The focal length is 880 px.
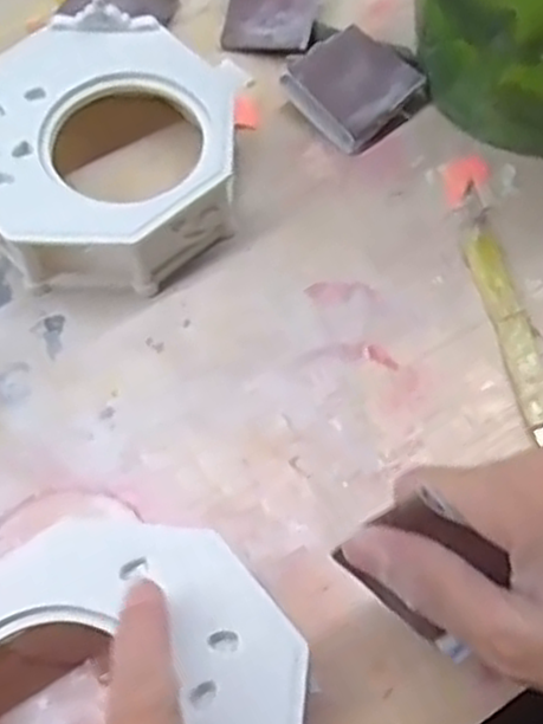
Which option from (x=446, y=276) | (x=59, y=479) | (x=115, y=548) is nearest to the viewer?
(x=115, y=548)

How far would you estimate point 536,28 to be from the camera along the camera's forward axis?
33.9 centimetres

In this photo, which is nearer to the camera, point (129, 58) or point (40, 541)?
point (40, 541)

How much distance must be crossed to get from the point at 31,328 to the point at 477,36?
21.3cm

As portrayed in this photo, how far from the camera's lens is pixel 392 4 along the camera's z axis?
457mm

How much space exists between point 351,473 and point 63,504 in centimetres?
10.8

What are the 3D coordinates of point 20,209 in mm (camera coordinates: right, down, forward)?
(-96, -58, 350)

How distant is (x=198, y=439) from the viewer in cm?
34.0

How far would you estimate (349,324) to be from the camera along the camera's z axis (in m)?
0.361

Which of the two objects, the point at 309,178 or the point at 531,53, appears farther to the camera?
the point at 309,178

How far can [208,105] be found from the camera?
37.7 cm

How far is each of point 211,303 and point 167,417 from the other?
0.054 metres

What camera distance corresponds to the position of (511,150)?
40.1 centimetres

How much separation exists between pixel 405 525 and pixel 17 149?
0.222 metres

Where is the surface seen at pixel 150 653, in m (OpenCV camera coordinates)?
(-0.033, 0.079, 0.235)

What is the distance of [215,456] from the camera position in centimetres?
33.7

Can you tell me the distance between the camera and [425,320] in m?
0.362

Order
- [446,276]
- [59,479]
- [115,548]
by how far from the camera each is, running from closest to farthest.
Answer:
[115,548], [59,479], [446,276]

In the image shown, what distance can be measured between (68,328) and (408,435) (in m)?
0.144

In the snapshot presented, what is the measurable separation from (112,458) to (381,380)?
0.108m

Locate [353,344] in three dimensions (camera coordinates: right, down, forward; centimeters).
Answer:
(3.3, -0.7, 35.7)

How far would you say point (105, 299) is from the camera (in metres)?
0.370

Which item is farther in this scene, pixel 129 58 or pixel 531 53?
pixel 129 58
